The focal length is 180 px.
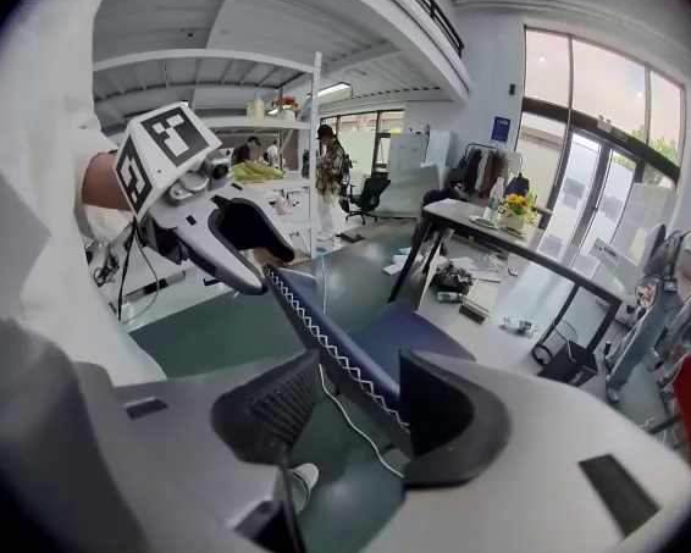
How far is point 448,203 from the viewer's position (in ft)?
3.373

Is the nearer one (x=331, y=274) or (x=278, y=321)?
(x=278, y=321)

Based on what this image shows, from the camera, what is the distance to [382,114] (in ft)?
12.587

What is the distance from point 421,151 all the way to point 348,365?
13.808 feet

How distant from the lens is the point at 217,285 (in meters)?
1.300

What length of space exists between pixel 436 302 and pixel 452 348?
0.902 m

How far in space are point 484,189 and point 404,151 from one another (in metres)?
1.833

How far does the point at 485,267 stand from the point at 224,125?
9.036 ft

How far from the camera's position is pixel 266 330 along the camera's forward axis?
110.7 centimetres

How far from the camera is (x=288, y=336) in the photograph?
3.574ft

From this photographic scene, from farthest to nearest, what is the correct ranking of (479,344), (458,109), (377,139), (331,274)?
(377,139)
(458,109)
(331,274)
(479,344)

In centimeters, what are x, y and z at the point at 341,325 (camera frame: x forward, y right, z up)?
(118.2, -2.9, -31.7)

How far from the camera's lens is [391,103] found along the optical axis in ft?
11.115

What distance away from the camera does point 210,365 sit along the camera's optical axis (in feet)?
2.852

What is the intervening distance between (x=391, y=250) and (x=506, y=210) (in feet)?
4.390

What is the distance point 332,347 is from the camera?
13.7cm

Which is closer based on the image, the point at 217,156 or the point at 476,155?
the point at 217,156

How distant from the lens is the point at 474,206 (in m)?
1.062

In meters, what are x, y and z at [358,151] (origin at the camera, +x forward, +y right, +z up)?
(4.862, 0.367, 3.780)

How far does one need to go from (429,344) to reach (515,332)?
1191 millimetres

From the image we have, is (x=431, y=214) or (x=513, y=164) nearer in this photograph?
(x=431, y=214)

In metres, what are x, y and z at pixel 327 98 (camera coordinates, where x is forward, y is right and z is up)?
(3.890, -0.566, 5.061)

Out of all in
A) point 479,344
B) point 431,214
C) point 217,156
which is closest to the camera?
point 217,156
